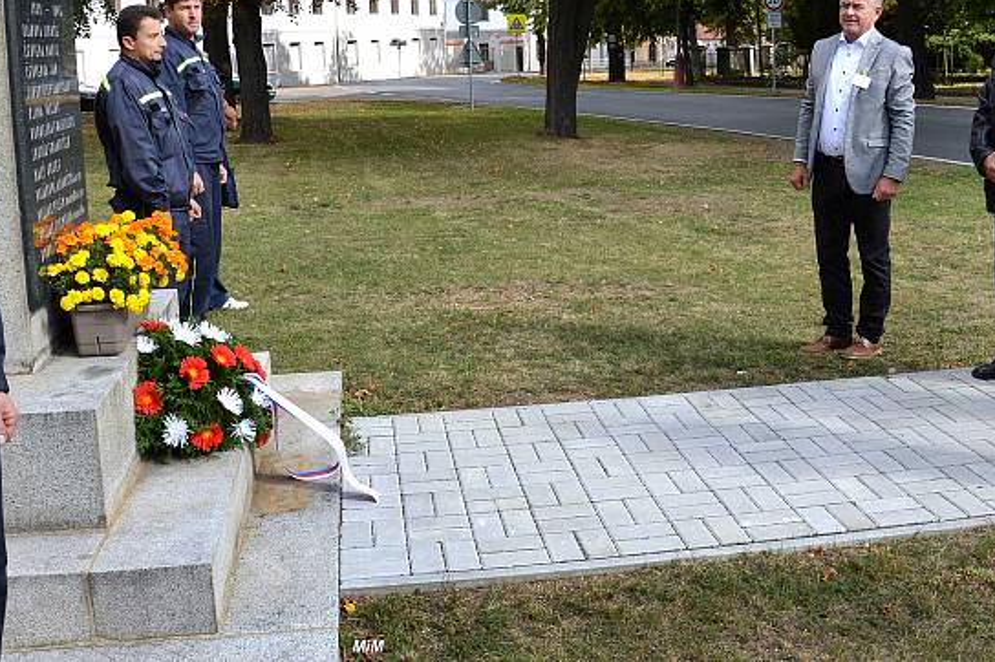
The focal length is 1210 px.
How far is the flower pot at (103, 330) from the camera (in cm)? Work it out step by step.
Endpoints: (70, 322), (137, 322)
Actual size: about 26.0 cm
Apparent size = 137 - 70 = 67 px
Distance = focal length * actual size / apparent size = 1210 * 26.0 / 67 = 469.6 cm
